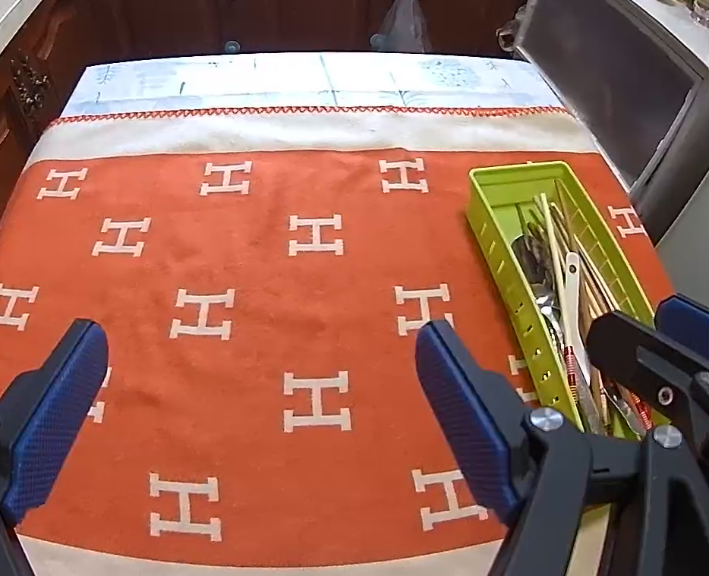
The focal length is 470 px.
Query: How far off is pixel x=274, y=407 from whoever took this picture? Use cm.
Result: 32.2 centimetres, roughly.
Query: What is the distance between the camera and pixel x=31, y=518? Use cm.
Result: Approximately 24.4 centimetres.
Query: What is the depth value of pixel x=212, y=512? Use cm.
Result: 27.6 centimetres from the camera.
Query: Estimate depth: pixel x=237, y=155. Use cm.
Result: Roughly 44.9 centimetres.
Query: In this image, which is closer: pixel x=357, y=17 or pixel x=60, y=445?
Result: Pixel x=60, y=445 is nearer.
Query: Estimate the camera's range to pixel x=543, y=246. Use cm.
Result: About 37.6 centimetres from the camera.
